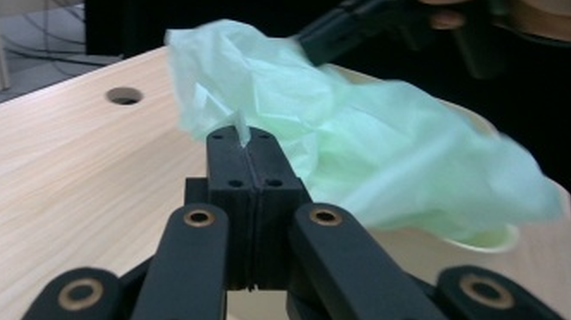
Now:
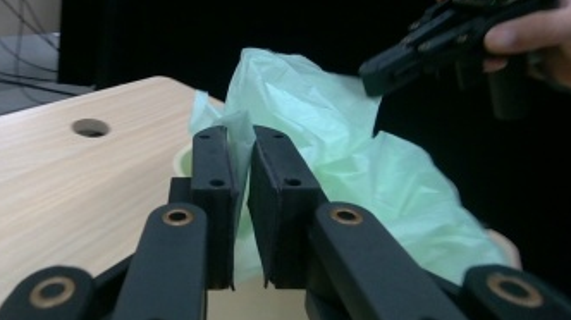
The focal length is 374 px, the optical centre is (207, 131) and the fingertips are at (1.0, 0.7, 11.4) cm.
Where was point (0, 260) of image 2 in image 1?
[54, 224]
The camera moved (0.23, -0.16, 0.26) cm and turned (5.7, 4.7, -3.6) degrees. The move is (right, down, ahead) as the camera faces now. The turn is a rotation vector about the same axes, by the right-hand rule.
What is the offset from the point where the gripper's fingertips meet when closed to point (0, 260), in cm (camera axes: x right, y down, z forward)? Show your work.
Match in image 1: (54, 224)
Lens distortion: small
With the camera's turn undone = (54, 224) rotated by (-5.7, -4.7, 3.6) degrees = (4, 258)
Parallax in x = 4 − 0 = 4 px, too small to triangulate
Estimated depth ≈ 29.3 cm
Right of the camera = (x − centre x) × depth / focal length = (0 − 207) × 29.3 / 374 = -16.2 cm
Down from the camera = (y − centre y) × depth / focal length = (260 − 131) × 29.3 / 374 = 10.1 cm
From the fingertips = (right, down, depth) − fingertips = (-16.2, 10.1, 29.3) − (1.0, 0.7, 11.4) = (-17.2, 9.4, 17.9) cm
Between the fingers? no
